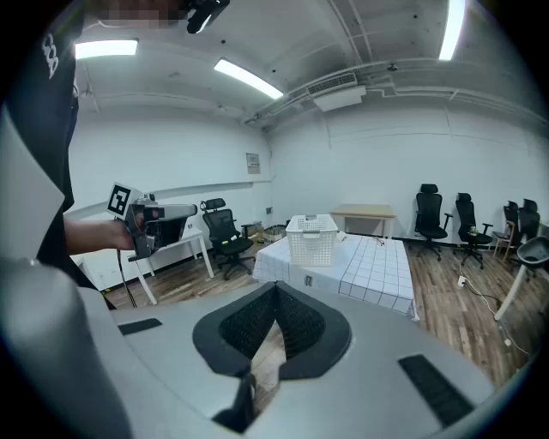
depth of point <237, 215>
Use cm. 314.3 cm
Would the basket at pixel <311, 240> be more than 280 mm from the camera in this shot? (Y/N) Y
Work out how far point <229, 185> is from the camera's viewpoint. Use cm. 292.2 cm
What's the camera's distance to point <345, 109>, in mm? 2114 mm
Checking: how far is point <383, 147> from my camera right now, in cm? 191.8 cm
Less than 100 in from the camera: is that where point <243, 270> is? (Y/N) Y
